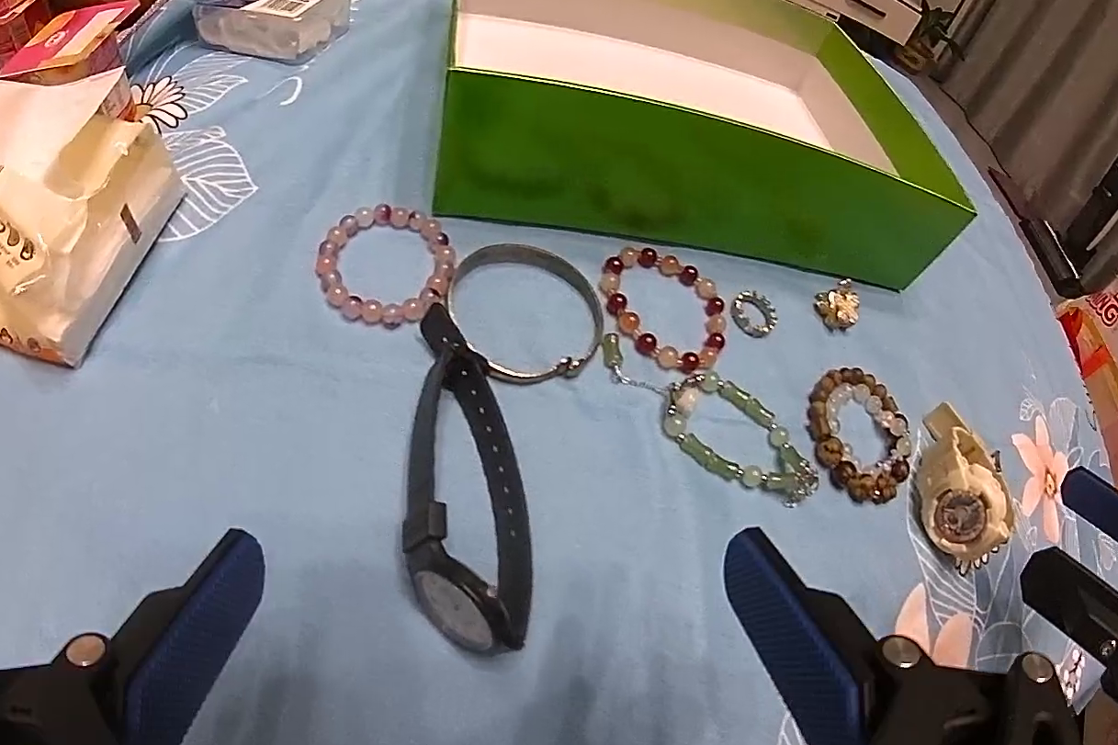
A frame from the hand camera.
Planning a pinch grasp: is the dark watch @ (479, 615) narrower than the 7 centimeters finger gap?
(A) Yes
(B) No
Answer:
(A)
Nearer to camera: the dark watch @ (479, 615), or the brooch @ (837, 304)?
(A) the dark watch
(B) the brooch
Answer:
(A)
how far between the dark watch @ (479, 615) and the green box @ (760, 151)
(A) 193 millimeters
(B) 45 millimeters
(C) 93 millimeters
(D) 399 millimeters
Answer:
(A)
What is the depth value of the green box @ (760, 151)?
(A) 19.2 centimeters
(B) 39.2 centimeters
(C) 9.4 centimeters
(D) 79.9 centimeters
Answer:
(A)
